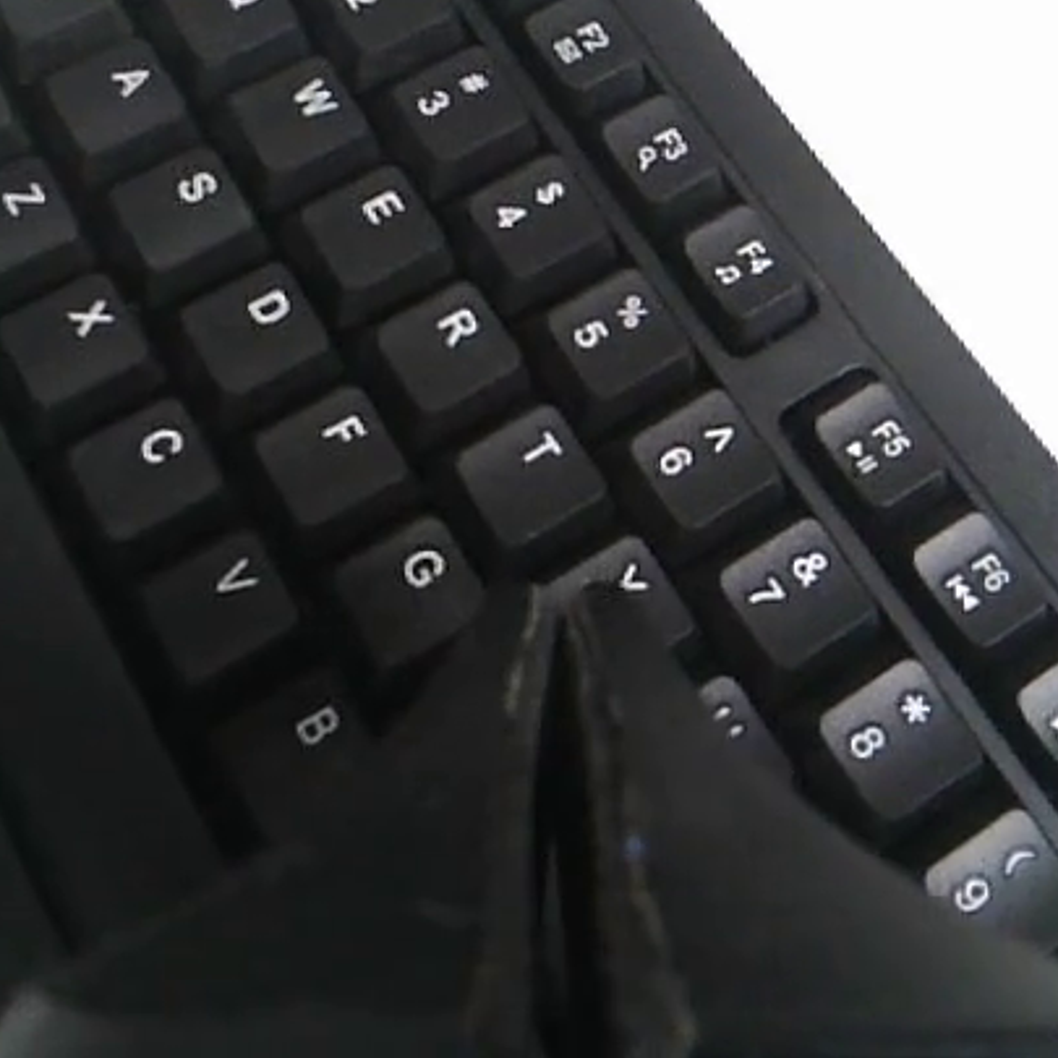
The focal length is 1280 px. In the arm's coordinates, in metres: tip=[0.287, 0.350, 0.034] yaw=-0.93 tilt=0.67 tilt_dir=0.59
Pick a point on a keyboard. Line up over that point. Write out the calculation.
Keyboard: at (259, 233)
Going straight down, the gripper lands at: (538, 751)
Gap right in the image: about -0.036 m
Gap up in the image: about 0.062 m
Image right, in the arm's axes = (cos(yaw), sin(yaw)) = (cos(-0.93), sin(-0.93)) = (0.598, -0.802)
Image up, in the arm's axes = (-sin(yaw), cos(yaw)) = (0.802, 0.598)
Move = gap right * image right + gap up * image up = -0.036 * (0.598, -0.802) + 0.062 * (0.802, 0.598) = (0.028, 0.066) m
Target = tip + move = (0.287, 0.350) + (0.028, 0.066) = (0.315, 0.416) m
Distance to move = sqrt(0.028^2 + 0.066^2) = 0.072 m
Already lined up (within 0.02 m)? 0.072 >= 0.02, so no
